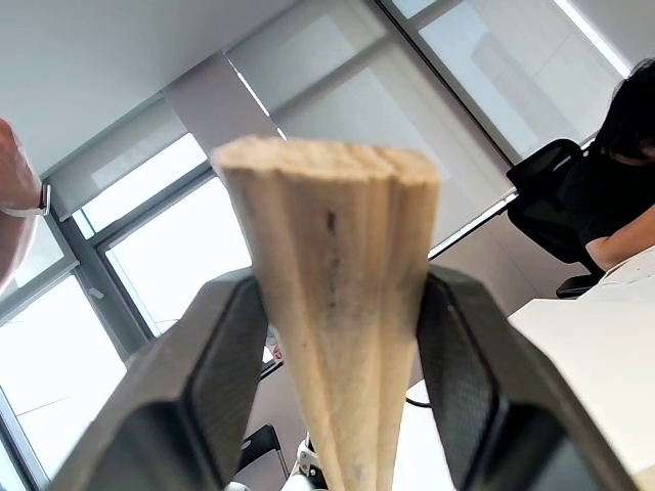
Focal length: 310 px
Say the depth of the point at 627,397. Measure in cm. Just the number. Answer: 40.3
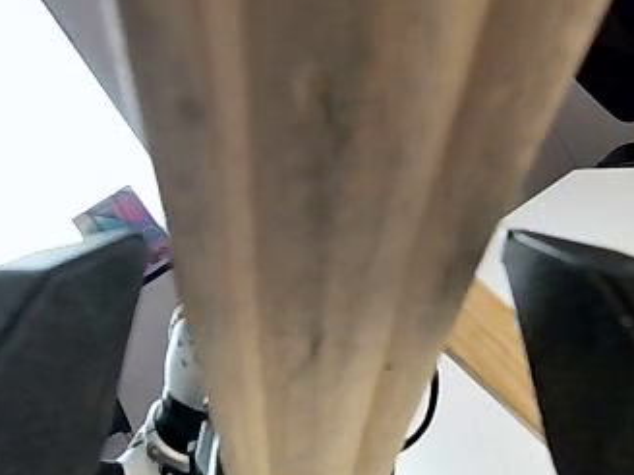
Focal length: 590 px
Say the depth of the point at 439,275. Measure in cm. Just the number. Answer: 8.0
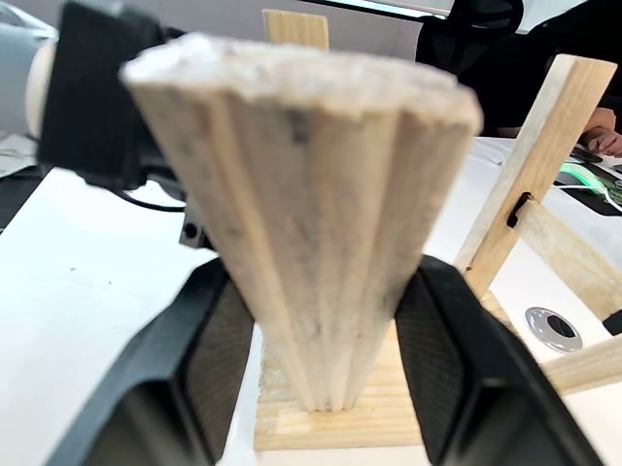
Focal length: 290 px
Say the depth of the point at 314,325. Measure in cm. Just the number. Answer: 8.2
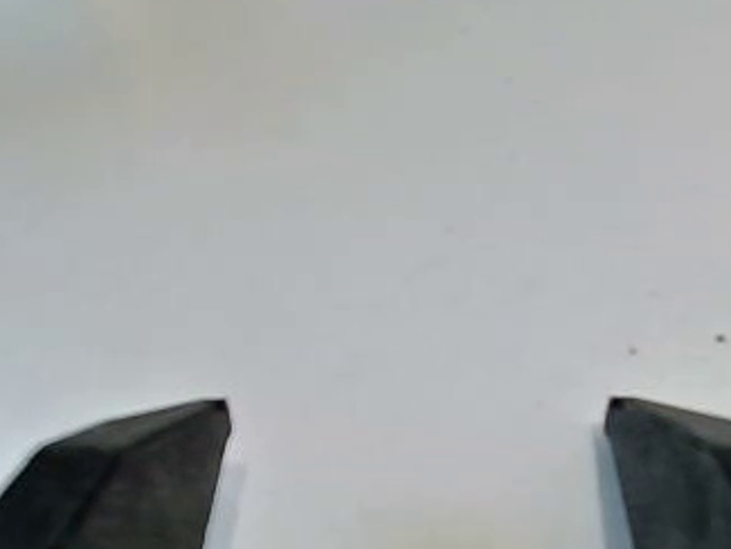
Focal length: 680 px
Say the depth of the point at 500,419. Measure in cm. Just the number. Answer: 9.9
